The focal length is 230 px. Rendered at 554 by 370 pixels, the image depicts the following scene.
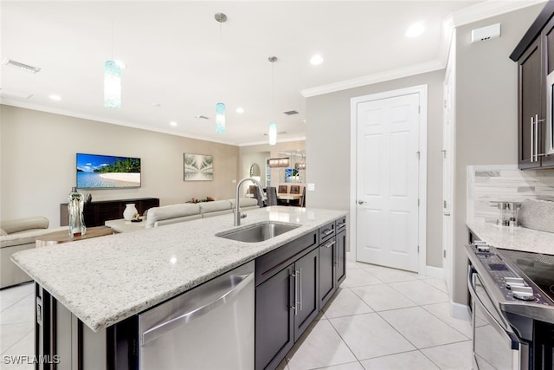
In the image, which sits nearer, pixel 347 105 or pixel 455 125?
pixel 455 125

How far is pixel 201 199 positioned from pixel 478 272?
7.22 metres

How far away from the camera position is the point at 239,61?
283 centimetres

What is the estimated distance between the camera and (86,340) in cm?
81

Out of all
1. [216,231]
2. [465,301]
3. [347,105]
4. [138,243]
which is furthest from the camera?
[347,105]

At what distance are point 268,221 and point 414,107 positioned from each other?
2.47m

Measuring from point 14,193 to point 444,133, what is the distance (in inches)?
273

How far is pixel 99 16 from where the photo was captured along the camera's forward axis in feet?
6.84

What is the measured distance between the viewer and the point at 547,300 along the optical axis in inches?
29.5

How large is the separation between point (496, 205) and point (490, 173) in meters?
0.27

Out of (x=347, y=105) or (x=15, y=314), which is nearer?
(x=15, y=314)

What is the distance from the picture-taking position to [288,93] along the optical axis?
12.8 ft

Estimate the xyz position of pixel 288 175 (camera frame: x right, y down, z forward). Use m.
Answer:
(0.47, -0.38, 9.30)

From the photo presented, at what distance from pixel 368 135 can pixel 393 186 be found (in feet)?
2.61

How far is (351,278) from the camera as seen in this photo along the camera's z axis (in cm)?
291

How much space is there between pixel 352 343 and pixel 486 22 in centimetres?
288

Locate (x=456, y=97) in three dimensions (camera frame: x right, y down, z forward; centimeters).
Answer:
(160, -78, 205)

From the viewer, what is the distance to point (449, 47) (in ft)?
7.83

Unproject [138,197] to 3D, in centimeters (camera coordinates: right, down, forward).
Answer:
(-359, 31, 598)

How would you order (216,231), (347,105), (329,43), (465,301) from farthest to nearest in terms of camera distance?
(347,105) → (329,43) → (465,301) → (216,231)

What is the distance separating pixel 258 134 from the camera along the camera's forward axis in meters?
7.52

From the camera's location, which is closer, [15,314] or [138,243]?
[138,243]

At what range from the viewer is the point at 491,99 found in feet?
6.34
